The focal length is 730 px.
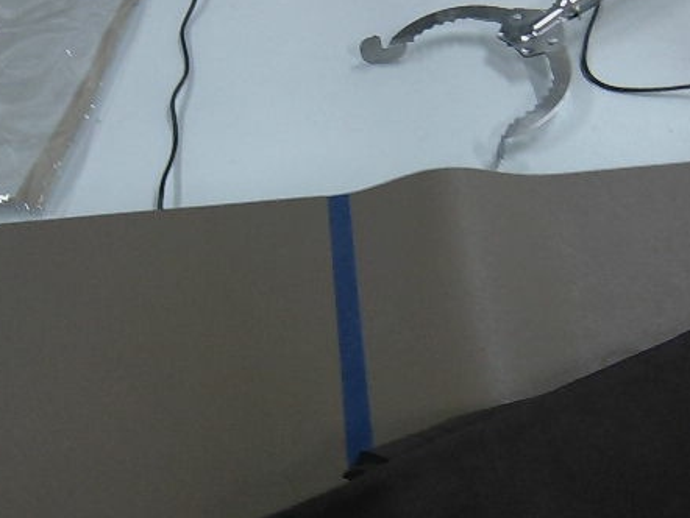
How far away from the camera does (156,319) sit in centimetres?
30.7

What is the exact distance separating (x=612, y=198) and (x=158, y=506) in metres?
0.235

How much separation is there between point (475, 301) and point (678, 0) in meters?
0.411

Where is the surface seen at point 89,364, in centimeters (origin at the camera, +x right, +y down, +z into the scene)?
(-10.4, 4.3, 29.6)

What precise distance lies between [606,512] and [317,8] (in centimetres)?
46.8

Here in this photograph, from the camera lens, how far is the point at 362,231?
12.91 inches

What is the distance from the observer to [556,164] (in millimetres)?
487

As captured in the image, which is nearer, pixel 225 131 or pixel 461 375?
pixel 461 375

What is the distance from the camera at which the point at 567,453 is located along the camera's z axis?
252mm

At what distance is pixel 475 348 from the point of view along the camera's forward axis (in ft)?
0.957

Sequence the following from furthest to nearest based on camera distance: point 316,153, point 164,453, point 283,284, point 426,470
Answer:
point 316,153 > point 283,284 > point 164,453 > point 426,470

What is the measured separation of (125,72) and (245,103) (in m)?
0.102

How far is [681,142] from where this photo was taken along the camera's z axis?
49.4cm

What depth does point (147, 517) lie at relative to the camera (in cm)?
25.9

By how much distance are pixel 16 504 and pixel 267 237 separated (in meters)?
0.147

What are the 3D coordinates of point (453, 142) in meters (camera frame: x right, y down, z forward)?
(0.075, -0.080, 0.502)

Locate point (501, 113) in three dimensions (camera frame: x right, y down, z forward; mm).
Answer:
(110, -103, 515)

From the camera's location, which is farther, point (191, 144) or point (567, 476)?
point (191, 144)

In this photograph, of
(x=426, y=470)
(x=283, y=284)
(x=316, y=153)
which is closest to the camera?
(x=426, y=470)

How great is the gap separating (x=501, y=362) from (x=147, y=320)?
5.83 inches

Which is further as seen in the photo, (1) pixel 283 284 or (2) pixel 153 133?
(2) pixel 153 133

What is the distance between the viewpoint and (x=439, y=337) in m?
0.295

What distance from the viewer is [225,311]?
12.12 inches
